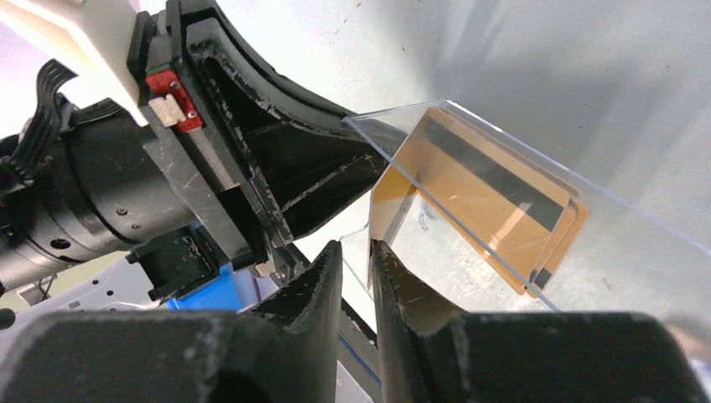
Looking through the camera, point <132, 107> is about 10cm away.
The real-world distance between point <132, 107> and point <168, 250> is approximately 36cm.
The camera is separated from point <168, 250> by 41cm.
